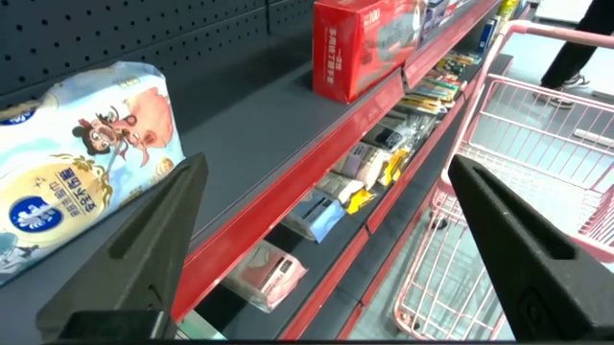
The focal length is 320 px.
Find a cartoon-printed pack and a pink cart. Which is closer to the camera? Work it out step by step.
Cartoon-printed pack: at (90, 149), depth ≈ 25.5 cm
Pink cart: at (542, 144), depth ≈ 176.9 cm
Comparison: 25.5 < 176.9
Closer: cartoon-printed pack
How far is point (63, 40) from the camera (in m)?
0.417
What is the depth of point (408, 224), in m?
1.323
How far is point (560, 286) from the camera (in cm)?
7.2
